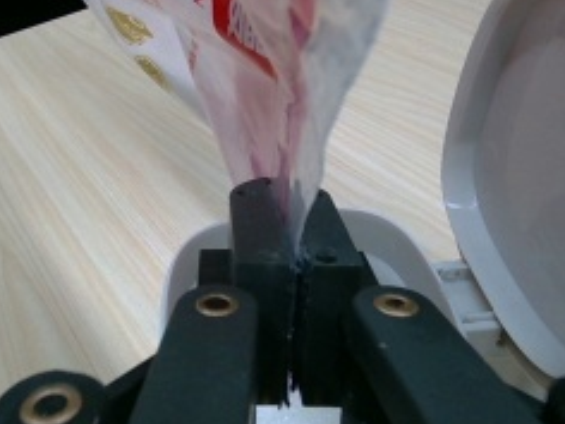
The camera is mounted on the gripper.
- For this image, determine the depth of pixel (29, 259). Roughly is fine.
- ~0.29 m
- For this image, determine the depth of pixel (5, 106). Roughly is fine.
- ~0.41 m
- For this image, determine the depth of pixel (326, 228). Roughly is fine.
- ~0.09 m
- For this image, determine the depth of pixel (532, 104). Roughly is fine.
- ~0.13 m
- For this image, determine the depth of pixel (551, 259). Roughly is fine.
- ~0.12 m
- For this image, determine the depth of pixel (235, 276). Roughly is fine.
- ~0.08 m
